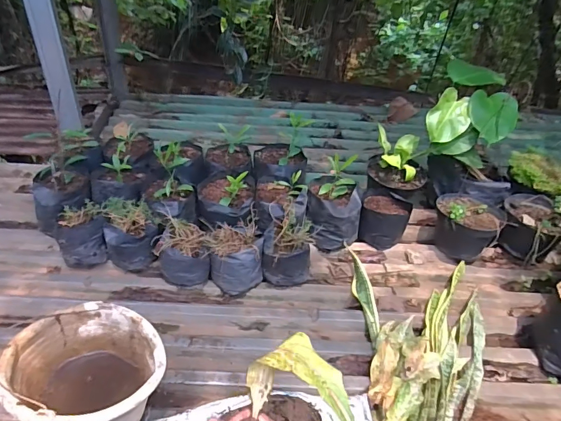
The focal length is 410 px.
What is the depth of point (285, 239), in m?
0.979
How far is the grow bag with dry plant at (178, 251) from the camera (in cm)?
101.8
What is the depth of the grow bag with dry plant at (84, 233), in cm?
104.1
